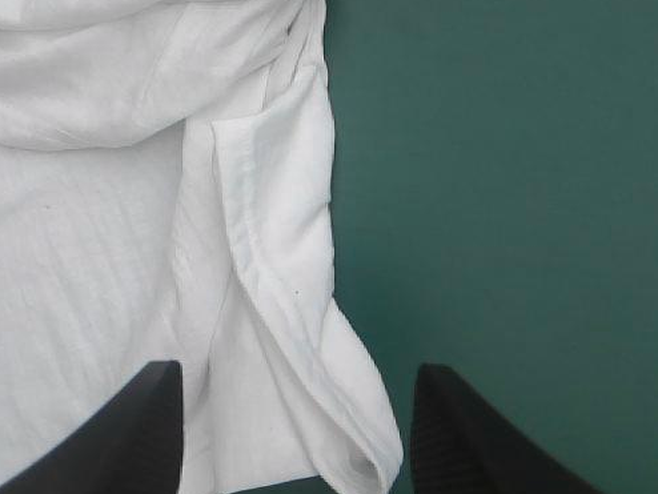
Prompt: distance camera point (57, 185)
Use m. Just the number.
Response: 0.323

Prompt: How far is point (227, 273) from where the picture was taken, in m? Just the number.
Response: 0.308

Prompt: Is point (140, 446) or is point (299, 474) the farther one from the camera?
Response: point (299, 474)

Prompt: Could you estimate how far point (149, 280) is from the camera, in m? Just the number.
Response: 0.318

